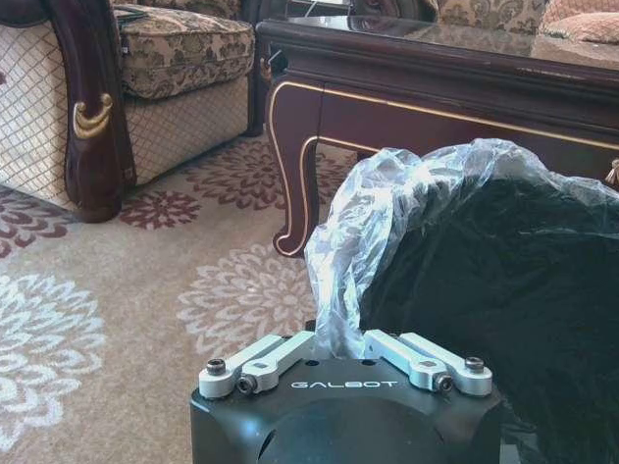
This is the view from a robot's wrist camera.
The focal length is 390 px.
The range from the camera to pixel x=149, y=128 is 1072 mm.
The vector from pixel x=45, y=430 to pixel x=149, y=128 has a length of 778 mm.
Of pixel x=45, y=430 and pixel x=582, y=18, the more remote from the camera is pixel x=582, y=18.
The distance separating pixel x=171, y=199 and pixel x=274, y=200 is roughly 305 mm.
